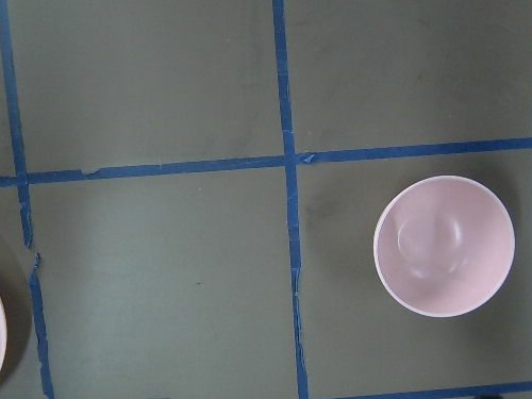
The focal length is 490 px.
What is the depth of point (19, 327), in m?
0.460
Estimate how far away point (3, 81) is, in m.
0.433
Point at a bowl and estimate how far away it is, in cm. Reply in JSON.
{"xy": [445, 235], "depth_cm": 46.0}
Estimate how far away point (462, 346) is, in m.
0.481
